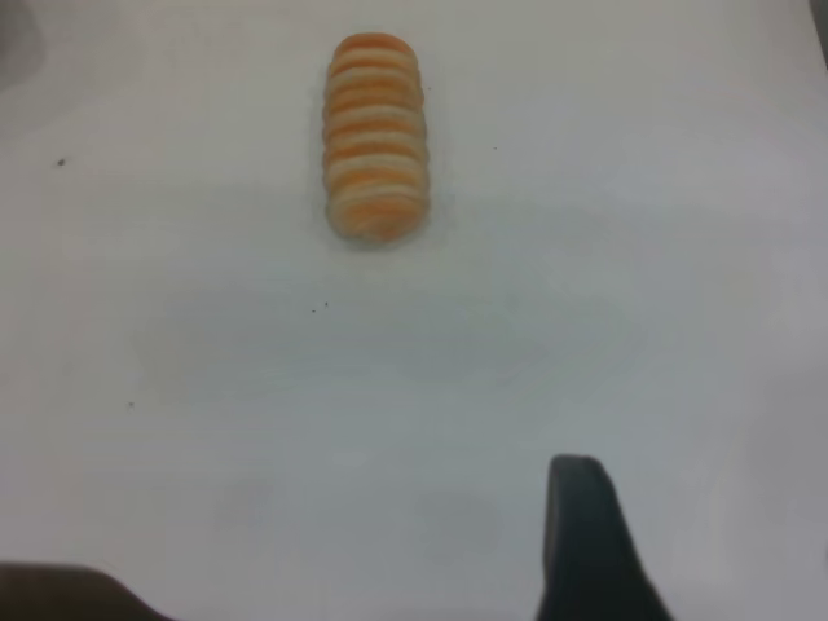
The bread at (375, 122) width? A rough figure will do. Use a full sentence.
The estimated width of the bread at (375, 122) is 0.06 m.
Estimate how far from the lens the bread at (375, 122) is. A rough figure will do. Use a full sentence.
The range from the camera to the bread at (375, 122) is 0.47 m.
